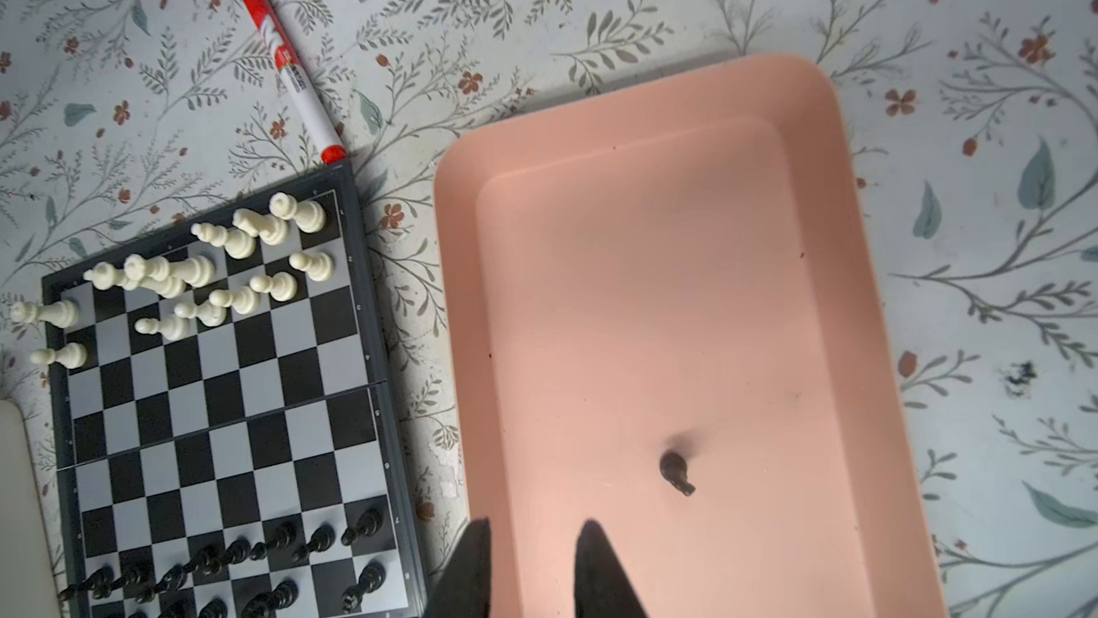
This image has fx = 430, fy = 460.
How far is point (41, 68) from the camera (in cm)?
34.9
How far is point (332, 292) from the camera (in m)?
0.25
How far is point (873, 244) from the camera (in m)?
0.21
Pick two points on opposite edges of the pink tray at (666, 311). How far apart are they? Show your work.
True size: about 18.6 cm
Edge pixels: (464, 458), (891, 367)
Apparent size = sqrt((891 - 464)^2 + (458 - 367)^2) = 437 px
